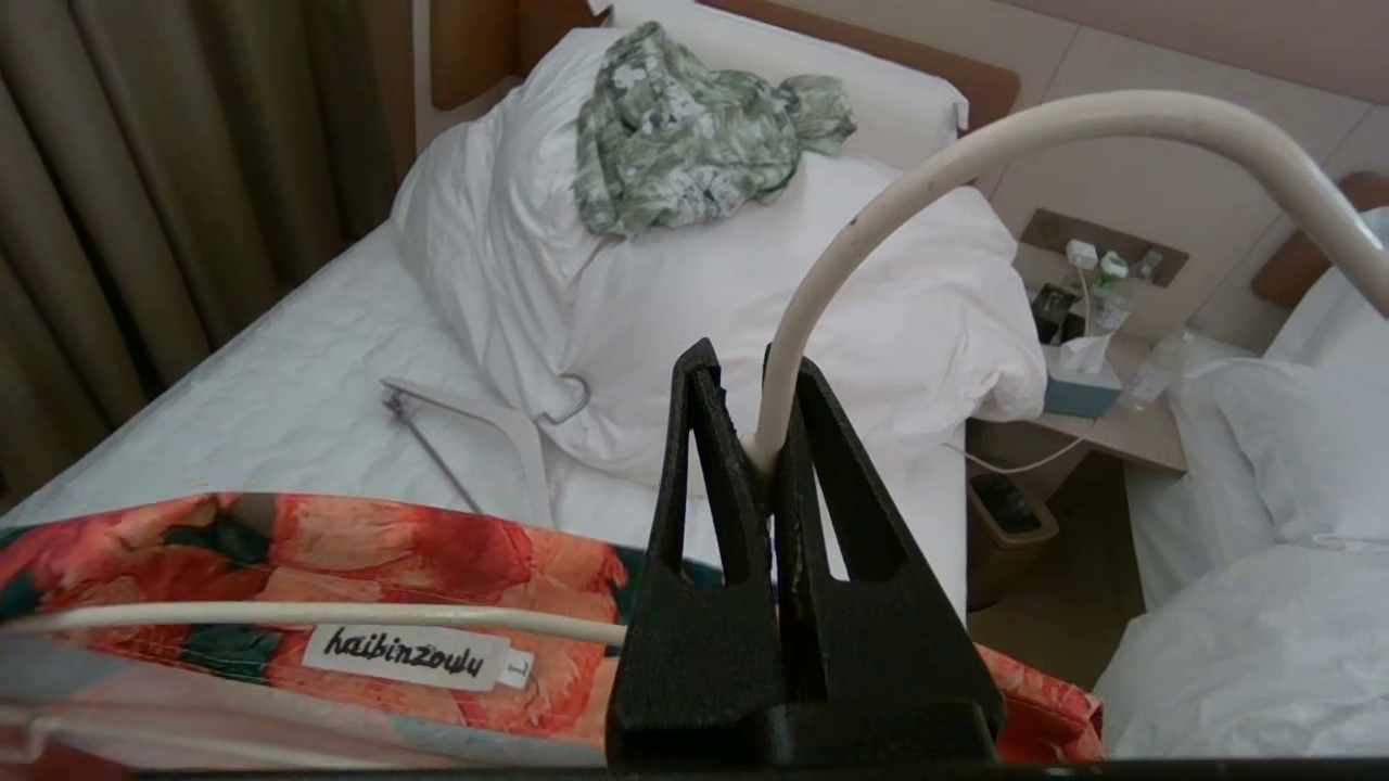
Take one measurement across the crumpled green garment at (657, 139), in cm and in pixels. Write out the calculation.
Real size ≈ 31.3 cm
Edge pixels: (577, 114), (790, 181)
Size in the image = sqrt((790 - 577)^2 + (181 - 114)^2) = 223 px
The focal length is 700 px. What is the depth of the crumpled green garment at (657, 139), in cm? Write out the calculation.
Distance = focal length * real size / size in the image = 700 * 31.3 / 223 = 98.3 cm
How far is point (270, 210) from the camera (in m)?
1.753
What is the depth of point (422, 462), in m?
0.999
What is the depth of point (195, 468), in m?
0.921
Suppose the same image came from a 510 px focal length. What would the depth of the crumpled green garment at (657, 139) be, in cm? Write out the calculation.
Distance = focal length * real size / size in the image = 510 * 31.3 / 223 = 71.6 cm
